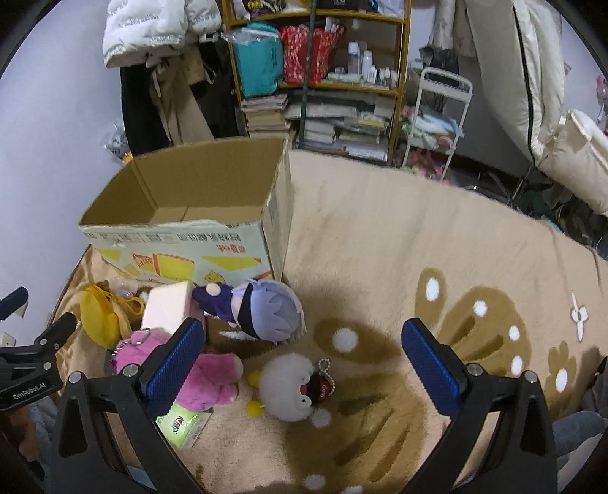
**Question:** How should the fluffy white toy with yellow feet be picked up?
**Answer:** Gently, with a light squeeze around its body

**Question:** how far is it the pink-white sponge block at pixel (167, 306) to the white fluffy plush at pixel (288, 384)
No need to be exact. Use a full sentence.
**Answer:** The white fluffy plush at pixel (288, 384) lies at a distance from the pink-white sponge block at pixel (167, 306) of about 136 millimeters.

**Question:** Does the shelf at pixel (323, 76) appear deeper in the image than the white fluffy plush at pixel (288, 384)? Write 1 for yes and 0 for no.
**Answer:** 1

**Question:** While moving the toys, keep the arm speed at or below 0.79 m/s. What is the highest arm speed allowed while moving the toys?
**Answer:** The arm may move at up to 0.79 m/s.

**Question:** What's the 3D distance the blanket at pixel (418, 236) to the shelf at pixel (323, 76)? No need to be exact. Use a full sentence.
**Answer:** The shelf at pixel (323, 76) lies at a distance from the blanket at pixel (418, 236) of about 807 millimeters.

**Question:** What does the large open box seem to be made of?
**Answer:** Cardboard

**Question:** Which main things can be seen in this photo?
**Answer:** Plush toys, an open box, a patterned blanket, shelves, hanging clothes

